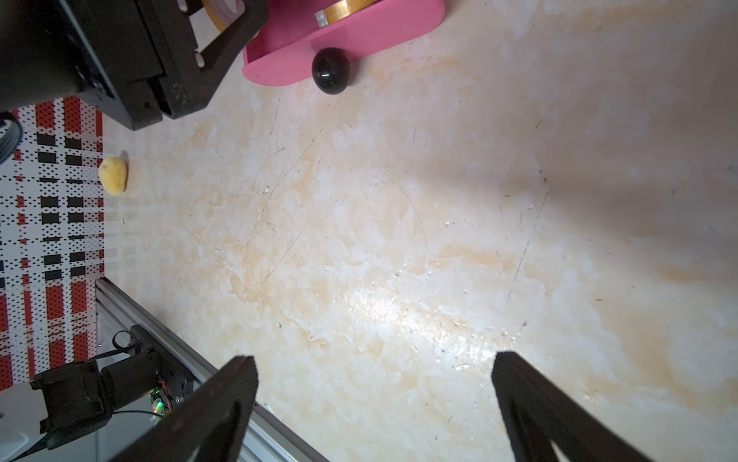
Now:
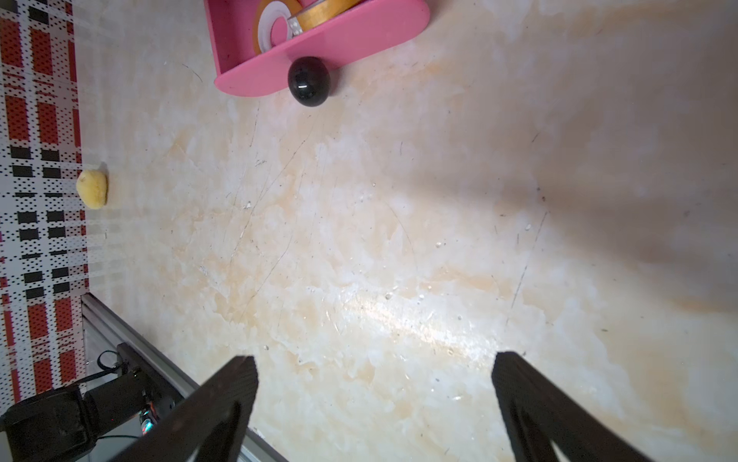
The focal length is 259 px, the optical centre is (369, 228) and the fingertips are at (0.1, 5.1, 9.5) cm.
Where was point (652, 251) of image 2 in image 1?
[644, 227]
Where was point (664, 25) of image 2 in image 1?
[655, 24]
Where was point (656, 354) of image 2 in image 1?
[645, 321]
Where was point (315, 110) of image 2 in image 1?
[334, 100]
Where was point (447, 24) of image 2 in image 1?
[460, 21]
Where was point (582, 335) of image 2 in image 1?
[578, 305]
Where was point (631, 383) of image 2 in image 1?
[622, 348]
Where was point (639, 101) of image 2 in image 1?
[633, 91]
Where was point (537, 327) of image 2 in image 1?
[537, 298]
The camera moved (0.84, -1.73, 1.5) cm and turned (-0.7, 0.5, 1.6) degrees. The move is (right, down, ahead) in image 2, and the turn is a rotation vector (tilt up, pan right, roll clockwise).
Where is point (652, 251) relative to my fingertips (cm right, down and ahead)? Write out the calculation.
Match in image 1: (644, 227)
Lens distortion: small
With the camera's turn undone = (644, 227) rotated by (0.7, -0.5, -1.6) degrees = (639, 216)
Parallax in y = 216 - 251 = -35 px
Pixels from centre = 216 - 228 = -12 px
Depth = (focal length * move down - pixels from centre * move ahead) / parallax = (259 * (-1.73) - (-12) * 1.5) / (-35) = (-448.07 - (-18)) / (-35) = -430.07 / (-35) = 12.3 cm
Right of the camera = (x - centre x) * depth / focal length = (652 - 369) * 12.3 / 259 = 13.4 cm
Down from the camera = (y - centre y) * depth / focal length = (251 - 228) * 12.3 / 259 = 1.1 cm
Offset = (right, down, depth) - fingertips = (13.4, 1.1, 12.3) - (0.1, 5.1, 9.5) = (13.3, -4.0, 2.8) cm
Would the fingertips close on that exact spot? no
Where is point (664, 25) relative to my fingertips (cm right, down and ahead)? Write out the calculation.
Match in image 1: (655, 24)
Lens distortion: small
With the camera's turn undone = (655, 24) rotated by (0.7, -0.5, -1.6) degrees = (647, 13)
Parallax in x = 647 - 664 = -17 px
Pixels from centre = 647 - 369 = 278 px
Depth = (focal length * move right - pixels from centre * move ahead) / parallax = (259 * 0.84 - 278 * 1.5) / (-17) = (217.56 - 417) / (-17) = -199.44 / (-17) = 11.7 cm
Right of the camera ≈ 13.4 cm
Down from the camera ≈ -8.6 cm
Offset = (right, down, depth) - fingertips = (13.4, -8.6, 11.7) - (0.1, 5.1, 9.5) = (13.3, -13.7, 2.2) cm
Would the fingertips close on that exact spot? no
